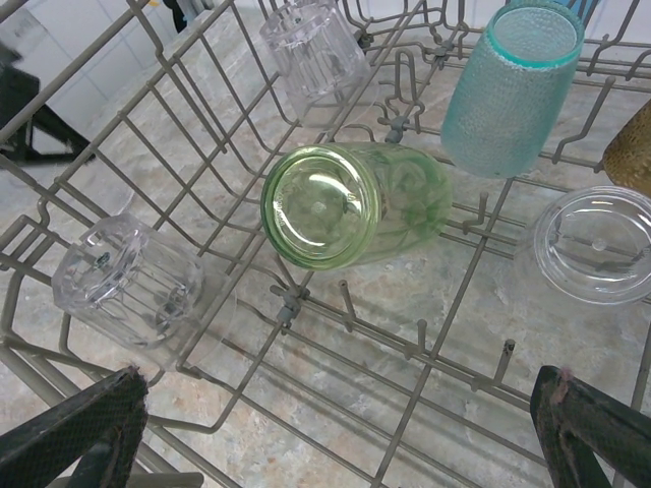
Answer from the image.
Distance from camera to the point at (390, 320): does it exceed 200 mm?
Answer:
Yes.
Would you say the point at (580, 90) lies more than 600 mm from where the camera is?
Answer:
No.
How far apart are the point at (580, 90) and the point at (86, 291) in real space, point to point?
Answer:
447 mm.
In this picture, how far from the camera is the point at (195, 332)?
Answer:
264 mm.
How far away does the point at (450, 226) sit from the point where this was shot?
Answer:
337 mm.
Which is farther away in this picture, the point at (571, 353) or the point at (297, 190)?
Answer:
The point at (571, 353).
